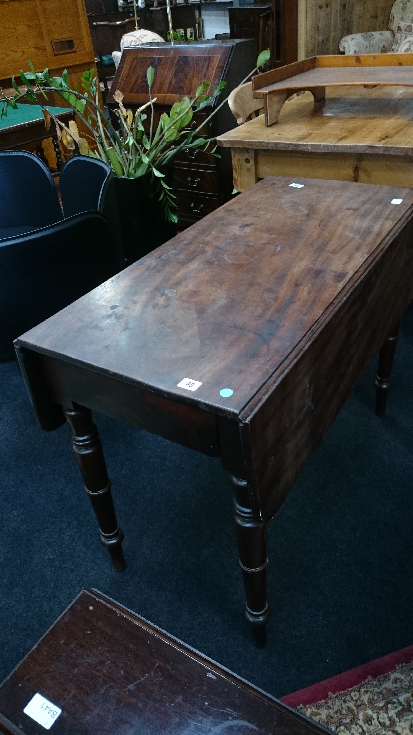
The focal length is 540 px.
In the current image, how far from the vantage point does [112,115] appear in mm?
3389

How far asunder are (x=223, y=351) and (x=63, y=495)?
958mm

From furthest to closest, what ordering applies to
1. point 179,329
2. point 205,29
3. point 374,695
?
point 205,29, point 374,695, point 179,329

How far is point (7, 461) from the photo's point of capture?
1.72m

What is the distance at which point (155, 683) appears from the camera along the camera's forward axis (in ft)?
2.54

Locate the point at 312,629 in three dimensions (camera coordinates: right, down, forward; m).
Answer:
(0.24, 0.58, 1.20)

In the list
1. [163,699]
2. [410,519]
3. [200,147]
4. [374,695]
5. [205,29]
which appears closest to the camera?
[163,699]

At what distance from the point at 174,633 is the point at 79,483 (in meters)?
0.57

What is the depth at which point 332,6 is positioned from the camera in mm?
3930

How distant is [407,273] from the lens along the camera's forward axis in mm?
1262

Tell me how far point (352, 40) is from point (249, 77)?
1.76 metres

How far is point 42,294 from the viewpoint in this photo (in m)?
1.39

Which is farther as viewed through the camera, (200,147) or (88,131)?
(88,131)

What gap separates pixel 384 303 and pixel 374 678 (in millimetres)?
771

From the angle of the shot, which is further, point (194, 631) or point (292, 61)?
point (292, 61)

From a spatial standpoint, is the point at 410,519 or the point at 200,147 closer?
the point at 410,519

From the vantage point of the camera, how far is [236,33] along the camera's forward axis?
5035mm

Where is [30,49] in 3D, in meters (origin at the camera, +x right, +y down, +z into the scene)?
(-1.32, -2.38, 4.06)

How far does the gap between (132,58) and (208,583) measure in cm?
263

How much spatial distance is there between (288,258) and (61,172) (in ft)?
3.45

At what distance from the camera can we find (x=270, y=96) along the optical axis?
1712mm

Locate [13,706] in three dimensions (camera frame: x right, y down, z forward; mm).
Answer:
(-268, 469, 750)

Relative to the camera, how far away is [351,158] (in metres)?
1.52
